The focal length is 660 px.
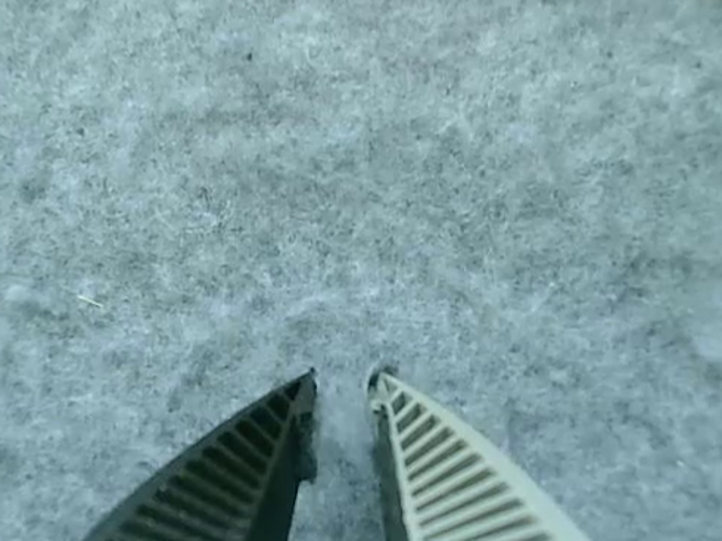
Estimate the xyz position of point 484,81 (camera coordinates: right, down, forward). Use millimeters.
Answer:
(25, -38, 139)

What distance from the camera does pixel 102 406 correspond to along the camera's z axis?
0.472 feet

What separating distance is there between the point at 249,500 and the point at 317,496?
4.1cm

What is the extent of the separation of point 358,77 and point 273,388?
6.8 centimetres

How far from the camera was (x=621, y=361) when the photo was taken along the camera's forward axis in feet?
0.42

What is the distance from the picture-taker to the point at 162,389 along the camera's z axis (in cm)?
14.2

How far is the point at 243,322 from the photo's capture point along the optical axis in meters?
0.14

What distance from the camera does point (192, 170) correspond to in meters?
0.15

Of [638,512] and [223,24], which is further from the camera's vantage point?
[223,24]

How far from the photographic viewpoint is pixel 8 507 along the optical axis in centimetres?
14.5

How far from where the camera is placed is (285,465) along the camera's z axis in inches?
4.32

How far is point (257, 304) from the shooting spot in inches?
5.55

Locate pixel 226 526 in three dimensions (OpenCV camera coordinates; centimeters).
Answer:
(-1.9, 3.6, 9.1)

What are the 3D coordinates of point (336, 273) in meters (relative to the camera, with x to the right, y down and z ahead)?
(-0.005, 0.001, 0.139)

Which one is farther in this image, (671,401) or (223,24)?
(223,24)

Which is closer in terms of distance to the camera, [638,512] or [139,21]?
[638,512]

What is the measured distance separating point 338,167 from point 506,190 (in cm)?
3.5

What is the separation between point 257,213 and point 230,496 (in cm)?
6.5

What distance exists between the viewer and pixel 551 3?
138 millimetres

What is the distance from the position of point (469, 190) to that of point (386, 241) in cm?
1.9
